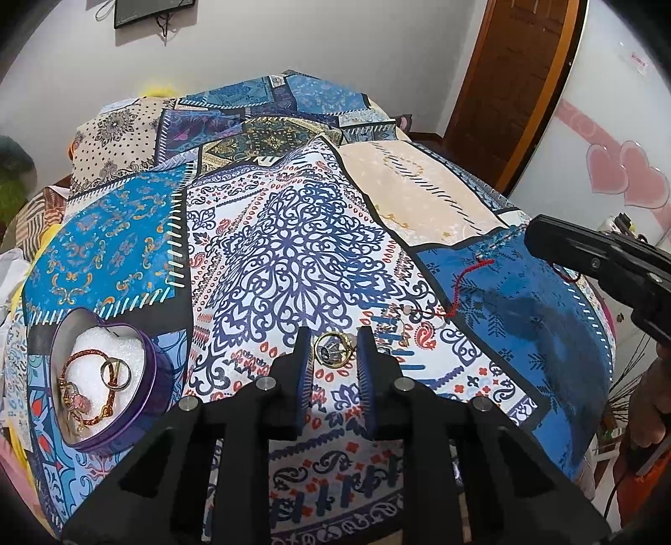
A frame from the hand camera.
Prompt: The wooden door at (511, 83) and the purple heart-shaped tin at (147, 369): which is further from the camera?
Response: the wooden door

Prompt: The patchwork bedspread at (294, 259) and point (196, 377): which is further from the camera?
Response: the patchwork bedspread at (294, 259)

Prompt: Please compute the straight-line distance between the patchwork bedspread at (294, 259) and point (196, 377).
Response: 8.5 centimetres

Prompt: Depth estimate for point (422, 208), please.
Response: 23.6 centimetres

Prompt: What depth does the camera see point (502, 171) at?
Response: 140.4 centimetres

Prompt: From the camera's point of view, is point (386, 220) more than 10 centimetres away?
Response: yes

